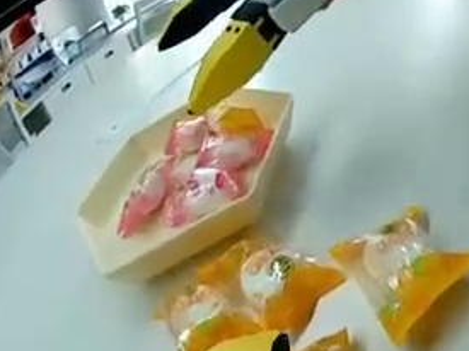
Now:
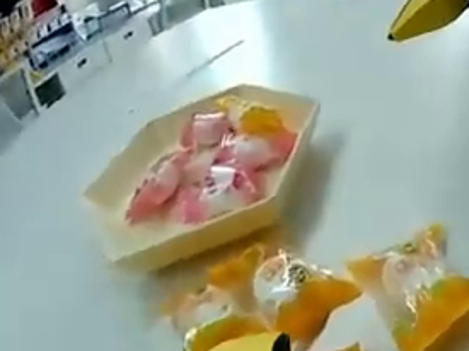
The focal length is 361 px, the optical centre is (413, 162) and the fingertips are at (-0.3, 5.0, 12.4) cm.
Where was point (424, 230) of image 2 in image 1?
[403, 211]
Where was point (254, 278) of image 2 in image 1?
[241, 274]
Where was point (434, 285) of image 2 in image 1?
[413, 263]
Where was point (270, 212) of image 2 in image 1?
[252, 207]
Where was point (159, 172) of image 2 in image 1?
[145, 183]
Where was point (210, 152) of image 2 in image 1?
[193, 157]
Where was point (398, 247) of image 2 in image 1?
[377, 229]
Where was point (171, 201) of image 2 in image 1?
[158, 210]
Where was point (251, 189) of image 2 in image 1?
[233, 188]
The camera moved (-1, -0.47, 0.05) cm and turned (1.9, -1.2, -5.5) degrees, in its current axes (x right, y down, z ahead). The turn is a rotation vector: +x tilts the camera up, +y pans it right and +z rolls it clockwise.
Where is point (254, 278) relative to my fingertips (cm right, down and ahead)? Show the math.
Match in image 1: (241, 274)
Lens distortion: too large to triangulate
Estimated depth: about 16.1 cm
Right of the camera: about -7.9 cm
Down from the camera: about 5.8 cm
Offset = (right, down, depth) - fingertips = (-7.9, 5.8, 16.1) - (-0.3, 5.0, 12.4) = (-7.6, 0.8, 3.7) cm
Between the fingers? no
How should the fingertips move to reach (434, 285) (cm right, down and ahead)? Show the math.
Match in image 1: (413, 263)
Lens distortion: small
Corrected for the turn = (413, 263) rotated by (-1.9, 1.2, 5.5) degrees = (410, 276)
Disparity in x = 410 - 434 = -24 px
Pixels from centre = 410 - 413 = -3 px
Depth = (focal length * move right - pixels from centre * move ahead) / disparity = (361 * (-1) - (-3) * 0.05) / (-24) = (-361 - (-0.15)) / (-24) = -360.85 / (-24) = 15.0 cm
Right of the camera: about 0.9 cm
Down from the camera: about 5.3 cm
Offset = (right, down, depth) - fingertips = (0.9, 5.3, 15.0) - (-0.3, 5.0, 12.4) = (1.2, 0.3, 2.6) cm
Between the fingers? no
